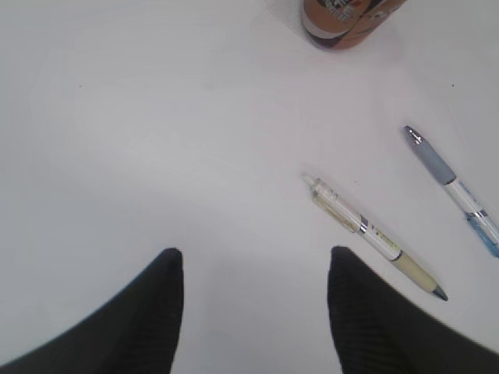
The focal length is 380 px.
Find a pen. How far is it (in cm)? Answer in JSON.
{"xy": [324, 196], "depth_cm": 28.4}
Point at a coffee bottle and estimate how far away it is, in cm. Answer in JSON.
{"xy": [338, 23], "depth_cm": 25.6}
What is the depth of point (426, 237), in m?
0.305
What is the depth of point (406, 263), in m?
0.292
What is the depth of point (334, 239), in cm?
29.3
